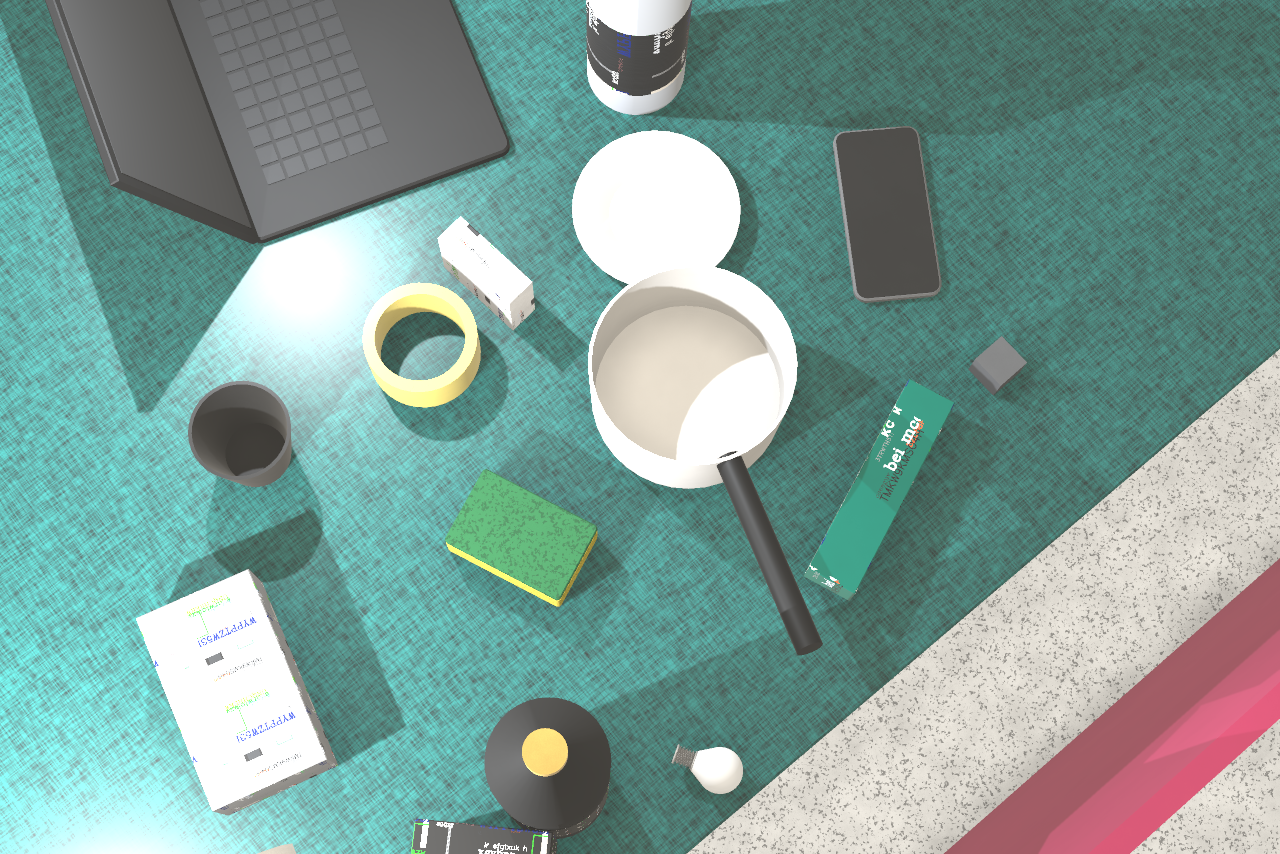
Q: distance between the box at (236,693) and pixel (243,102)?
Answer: around 0.53 metres
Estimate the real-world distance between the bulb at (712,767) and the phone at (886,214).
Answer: around 0.51 metres
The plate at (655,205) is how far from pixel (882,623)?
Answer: around 0.41 metres
